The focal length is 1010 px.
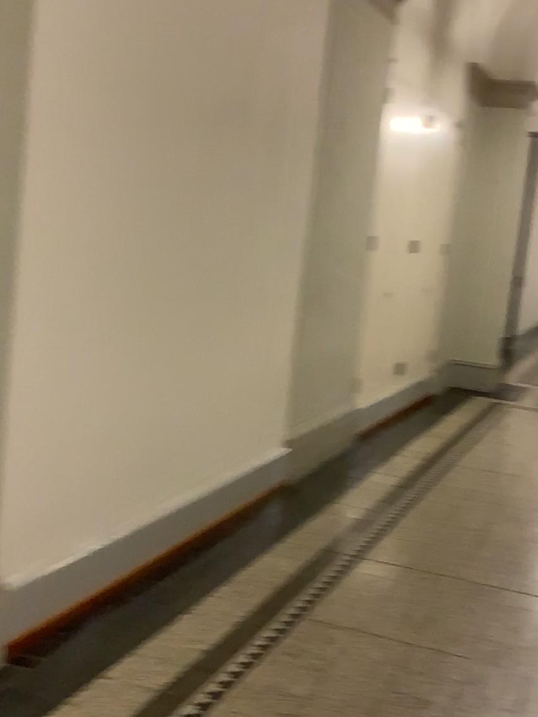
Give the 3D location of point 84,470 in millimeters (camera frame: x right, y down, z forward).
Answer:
(-619, 377, 3431)

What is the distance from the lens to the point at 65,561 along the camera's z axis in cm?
339

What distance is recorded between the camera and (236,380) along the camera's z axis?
457cm

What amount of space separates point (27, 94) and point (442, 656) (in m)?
2.26

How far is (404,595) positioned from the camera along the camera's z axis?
159 inches

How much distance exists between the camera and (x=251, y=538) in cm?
459

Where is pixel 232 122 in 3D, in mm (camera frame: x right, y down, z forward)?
(-149, -959, 4100)

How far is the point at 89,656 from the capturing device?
3.20 m

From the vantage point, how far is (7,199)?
2.80m

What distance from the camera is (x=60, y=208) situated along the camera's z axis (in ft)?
10.0

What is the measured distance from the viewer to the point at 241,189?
4298mm

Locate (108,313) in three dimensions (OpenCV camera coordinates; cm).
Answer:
(-54, -15, 341)

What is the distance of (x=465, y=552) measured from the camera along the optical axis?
4645 mm
